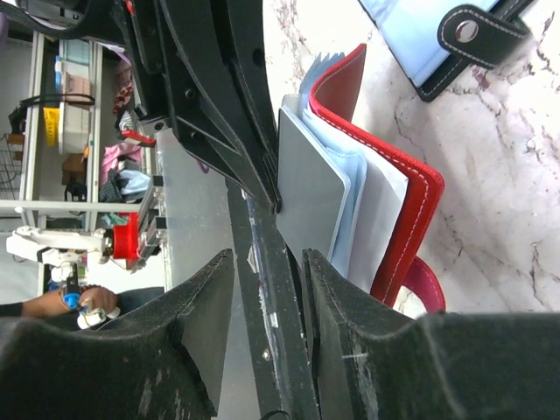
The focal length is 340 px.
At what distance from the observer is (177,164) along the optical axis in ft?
2.53

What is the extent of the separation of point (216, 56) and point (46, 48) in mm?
2790

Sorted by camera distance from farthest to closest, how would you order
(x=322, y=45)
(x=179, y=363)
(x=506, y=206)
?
(x=322, y=45) → (x=506, y=206) → (x=179, y=363)

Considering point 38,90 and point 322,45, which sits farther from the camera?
point 38,90

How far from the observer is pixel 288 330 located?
36.3cm

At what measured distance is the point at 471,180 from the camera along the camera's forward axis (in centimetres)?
19.5

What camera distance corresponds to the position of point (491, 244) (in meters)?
0.18

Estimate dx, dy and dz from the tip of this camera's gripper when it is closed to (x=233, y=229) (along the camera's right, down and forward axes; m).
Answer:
(-0.065, 0.005, 0.338)

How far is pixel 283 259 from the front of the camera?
37.4cm

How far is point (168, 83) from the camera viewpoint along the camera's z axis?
7.23 inches

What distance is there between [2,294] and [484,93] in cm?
272.2

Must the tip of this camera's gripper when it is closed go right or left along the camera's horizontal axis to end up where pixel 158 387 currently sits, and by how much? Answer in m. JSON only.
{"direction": "left", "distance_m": 0.017}

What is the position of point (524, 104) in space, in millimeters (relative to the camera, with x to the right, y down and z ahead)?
(123, -55, 172)

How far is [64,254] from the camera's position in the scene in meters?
0.92

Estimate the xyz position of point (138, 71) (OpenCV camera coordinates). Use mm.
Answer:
(-78, -76, 184)

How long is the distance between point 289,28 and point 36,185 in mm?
2050

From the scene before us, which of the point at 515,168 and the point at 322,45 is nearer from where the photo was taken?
the point at 515,168

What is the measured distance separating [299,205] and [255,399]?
34.8 cm

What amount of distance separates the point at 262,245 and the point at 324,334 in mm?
334

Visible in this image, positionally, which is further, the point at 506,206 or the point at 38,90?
the point at 38,90

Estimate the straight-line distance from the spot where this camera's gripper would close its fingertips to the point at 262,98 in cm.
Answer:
8.6

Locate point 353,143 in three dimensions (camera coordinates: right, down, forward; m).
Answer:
(0.027, -0.026, 0.129)

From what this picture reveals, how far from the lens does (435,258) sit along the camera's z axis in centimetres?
21.5

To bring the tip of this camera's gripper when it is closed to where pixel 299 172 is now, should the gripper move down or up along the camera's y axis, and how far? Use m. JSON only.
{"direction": "up", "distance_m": 0.038}

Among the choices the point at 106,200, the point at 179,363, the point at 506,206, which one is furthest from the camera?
the point at 106,200

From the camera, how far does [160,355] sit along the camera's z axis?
0.06 m

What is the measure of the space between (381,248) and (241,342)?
1.226 ft
